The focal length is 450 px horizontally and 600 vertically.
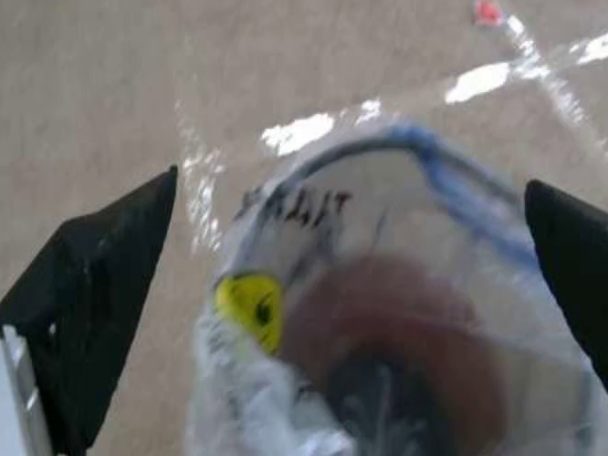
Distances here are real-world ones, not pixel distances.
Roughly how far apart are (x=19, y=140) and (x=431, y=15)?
72.1 centimetres

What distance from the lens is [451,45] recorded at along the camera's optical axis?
77.5 centimetres

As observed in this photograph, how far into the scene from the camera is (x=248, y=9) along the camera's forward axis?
84.0 centimetres

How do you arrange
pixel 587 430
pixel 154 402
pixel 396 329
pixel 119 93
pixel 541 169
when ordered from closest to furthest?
1. pixel 587 430
2. pixel 396 329
3. pixel 154 402
4. pixel 541 169
5. pixel 119 93

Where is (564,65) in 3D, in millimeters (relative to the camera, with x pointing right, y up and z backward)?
(450, 210, -744)

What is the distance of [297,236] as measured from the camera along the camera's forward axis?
0.345 meters

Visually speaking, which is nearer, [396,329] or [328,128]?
[396,329]

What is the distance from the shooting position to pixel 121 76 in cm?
77.4

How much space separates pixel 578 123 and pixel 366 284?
1.634 ft

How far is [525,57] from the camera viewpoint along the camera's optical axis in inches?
29.77

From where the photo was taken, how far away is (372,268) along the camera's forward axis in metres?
0.396

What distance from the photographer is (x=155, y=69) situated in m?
0.778

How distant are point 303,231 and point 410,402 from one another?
160 mm

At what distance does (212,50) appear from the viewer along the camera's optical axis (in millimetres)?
794

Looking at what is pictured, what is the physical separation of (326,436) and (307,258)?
145mm

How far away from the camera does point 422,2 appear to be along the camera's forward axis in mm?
832

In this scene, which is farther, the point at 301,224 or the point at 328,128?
the point at 328,128

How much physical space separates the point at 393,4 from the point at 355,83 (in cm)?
18.5

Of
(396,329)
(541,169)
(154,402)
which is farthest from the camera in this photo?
(541,169)

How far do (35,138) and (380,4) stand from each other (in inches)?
24.52

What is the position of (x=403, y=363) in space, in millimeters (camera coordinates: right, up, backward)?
(90, -90, -402)

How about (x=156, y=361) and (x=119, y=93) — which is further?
(x=119, y=93)

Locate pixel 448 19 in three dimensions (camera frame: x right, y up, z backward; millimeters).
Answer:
(271, 291, -808)
